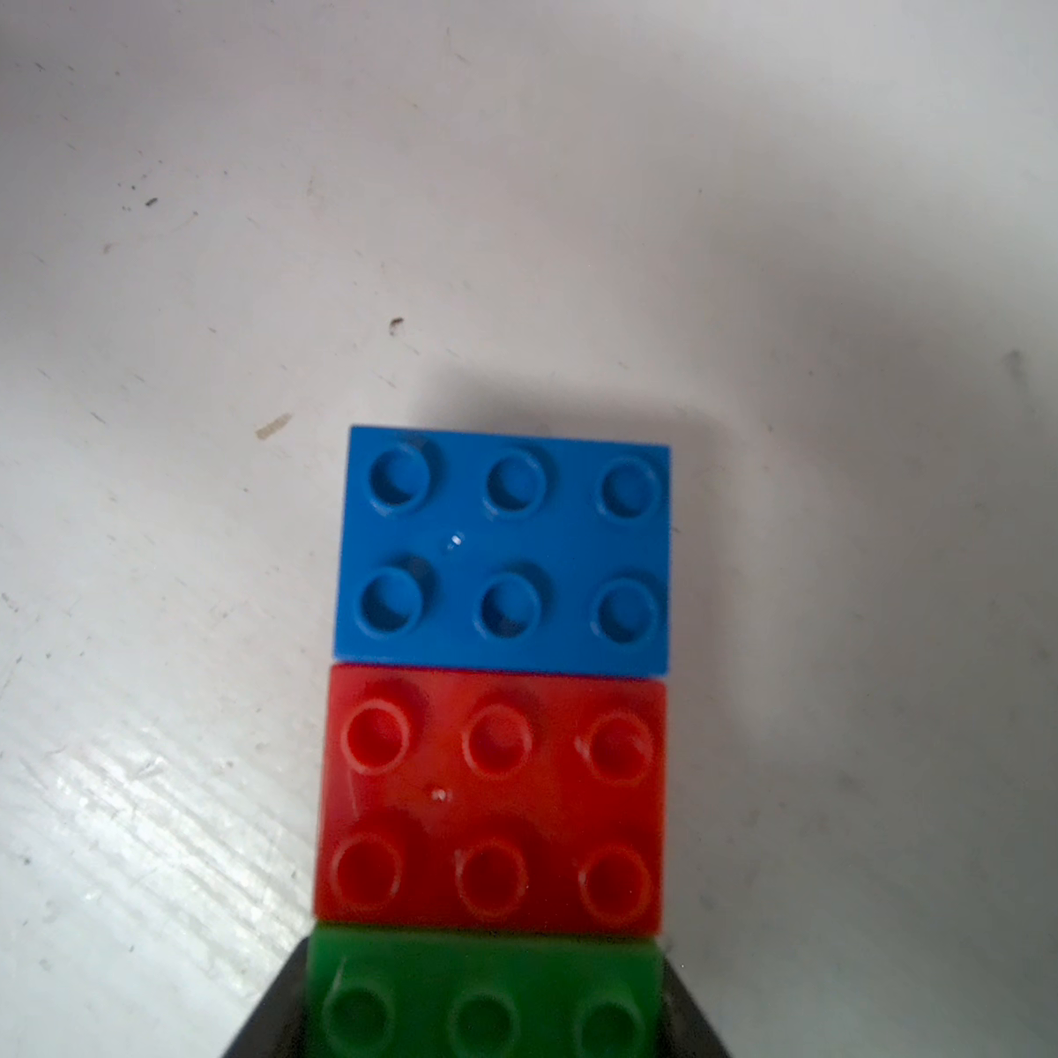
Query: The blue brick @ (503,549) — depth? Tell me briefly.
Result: Somewhere near 0.080 m.
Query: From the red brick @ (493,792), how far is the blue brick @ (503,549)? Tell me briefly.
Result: My estimate is 0.029 m.
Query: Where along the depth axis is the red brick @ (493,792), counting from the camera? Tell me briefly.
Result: I'd estimate 0.076 m.
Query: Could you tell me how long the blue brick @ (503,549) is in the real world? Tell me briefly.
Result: Roughly 0.045 m.
